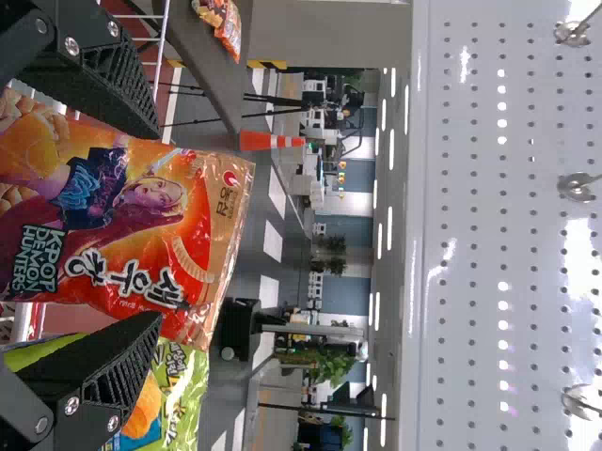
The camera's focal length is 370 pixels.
Please tell me the depth of the orange bag at (113, 216) as seen from the camera. Answer: Roughly 11.0 inches
Judging from the image, how far is the spot at pixel (570, 237) from the orange bag at (113, 216)? Answer: Roughly 14.8 inches
Tell me how far into the scene the spot at pixel (29, 357) sits, measured from the camera. Answer: Roughly 9.8 inches
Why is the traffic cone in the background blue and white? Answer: It's orange and white, not blue.
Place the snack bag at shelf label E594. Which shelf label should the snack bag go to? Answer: The snack bag should go to shelf label E594.
Roughly how far is the spot at pixel (29, 357) from the spot at pixel (222, 92) in the actual scene? Answer: Roughly 48.9 inches
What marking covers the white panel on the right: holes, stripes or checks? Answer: Holes
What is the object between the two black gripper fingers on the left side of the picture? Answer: It is an orange and red snack bag with Korean writing on it.
